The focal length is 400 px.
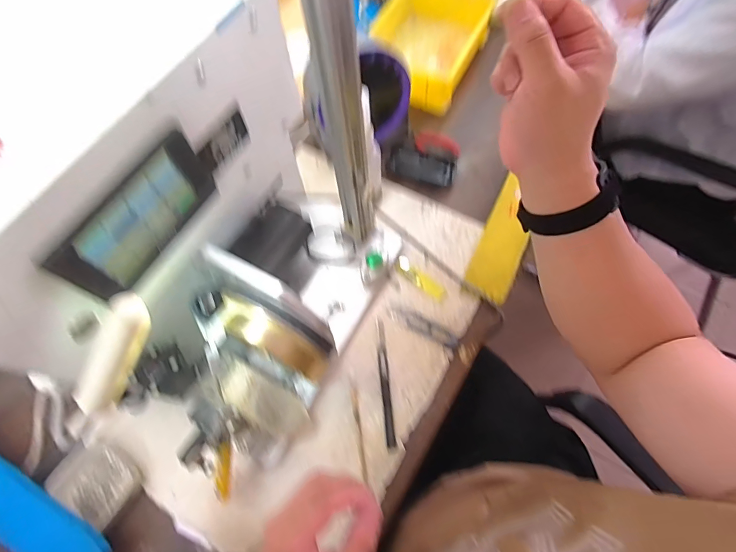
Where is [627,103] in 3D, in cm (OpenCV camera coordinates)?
(40.6, -27.0, 62.6)

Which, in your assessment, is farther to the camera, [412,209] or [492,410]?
[412,209]

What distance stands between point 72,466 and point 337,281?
0.40 meters

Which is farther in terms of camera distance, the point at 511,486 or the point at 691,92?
the point at 691,92

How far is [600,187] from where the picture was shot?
1.043 feet

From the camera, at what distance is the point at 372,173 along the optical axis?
566 millimetres

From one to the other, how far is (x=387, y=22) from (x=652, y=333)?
72.9cm

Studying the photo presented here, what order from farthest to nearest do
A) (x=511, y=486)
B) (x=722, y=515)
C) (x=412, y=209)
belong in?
(x=412, y=209)
(x=511, y=486)
(x=722, y=515)

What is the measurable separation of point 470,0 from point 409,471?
810mm

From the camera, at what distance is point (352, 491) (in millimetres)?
326

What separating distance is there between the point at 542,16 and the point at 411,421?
42.8cm

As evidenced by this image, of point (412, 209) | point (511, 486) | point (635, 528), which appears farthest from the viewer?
point (412, 209)

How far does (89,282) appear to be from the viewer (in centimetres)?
29.9

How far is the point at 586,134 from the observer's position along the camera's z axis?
0.29 meters

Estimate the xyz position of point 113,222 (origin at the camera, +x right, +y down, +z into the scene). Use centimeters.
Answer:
(-19.0, -4.0, 29.8)

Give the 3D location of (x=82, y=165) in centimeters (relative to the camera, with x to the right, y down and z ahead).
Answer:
(-18.7, -7.3, 26.1)

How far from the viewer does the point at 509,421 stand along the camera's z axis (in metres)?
0.57

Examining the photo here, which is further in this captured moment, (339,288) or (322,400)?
(339,288)

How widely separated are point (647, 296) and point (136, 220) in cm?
43.4

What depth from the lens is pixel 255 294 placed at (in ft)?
1.17

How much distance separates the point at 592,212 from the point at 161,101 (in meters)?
0.34

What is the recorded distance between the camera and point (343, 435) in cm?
49.6

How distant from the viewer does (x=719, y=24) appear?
0.51m
